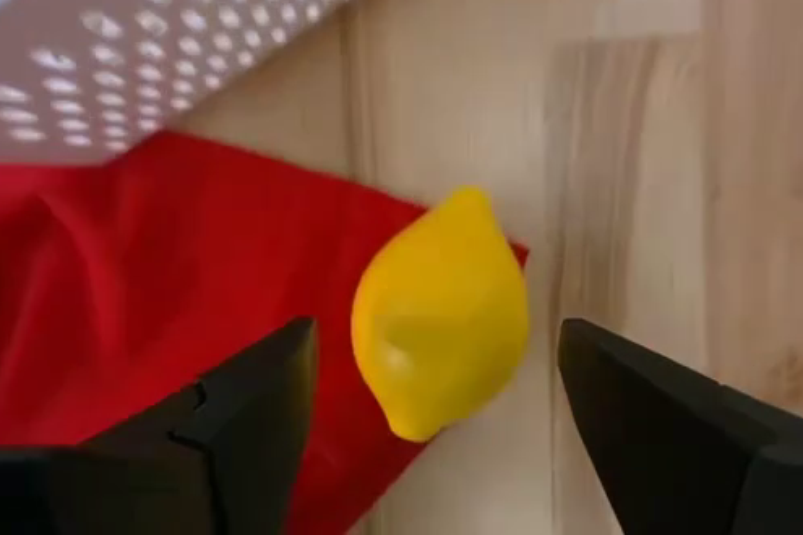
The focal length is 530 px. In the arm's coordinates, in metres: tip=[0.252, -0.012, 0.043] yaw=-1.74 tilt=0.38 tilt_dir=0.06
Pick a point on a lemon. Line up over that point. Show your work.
Lemon: pixel (440, 336)
Where the gripper would land: (441, 332)
Error right in the picture ~ -0.001 m
Error up in the picture ~ -0.001 m
Picture right, in the arm's axes = (cos(yaw), sin(yaw)) = (cos(-1.74), sin(-1.74)) = (-0.168, -0.986)
Picture up, in the arm's axes = (-sin(yaw), cos(yaw)) = (0.986, -0.168)
Move = error right * picture right + error up * picture up = -0.001 * (-0.168, -0.986) + (-0.001) * (0.986, -0.168) = (-0.001, 0.001) m
New position = tip + move = (0.252, -0.012) + (-0.001, 0.001) = (0.251, -0.011) m
Length of the move = sqrt((-0.001)**2 + 0.001**2) = 0.001 m
Lined up already (within 0.02 m)? 0.001 < 0.02, so yes
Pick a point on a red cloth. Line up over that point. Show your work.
Red cloth: pixel (62, 308)
Where the gripper would land: (441, 332)
Error right in the picture ~ -0.115 m
Error up in the picture ~ 0.003 m
Picture right, in the arm's axes = (cos(yaw), sin(yaw)) = (cos(-1.74), sin(-1.74)) = (-0.168, -0.986)
Picture up, in the arm's axes = (-sin(yaw), cos(yaw)) = (0.986, -0.168)
Move = error right * picture right + error up * picture up = -0.115 * (-0.168, -0.986) + 0.003 * (0.986, -0.168) = (0.022, 0.113) m
New position = tip + move = (0.252, -0.012) + (0.022, 0.113) = (0.274, 0.101) m
Length of the move = sqrt(0.022**2 + 0.113**2) = 0.115 m
Lined up already (within 0.02 m)? 0.115 >= 0.02, so no
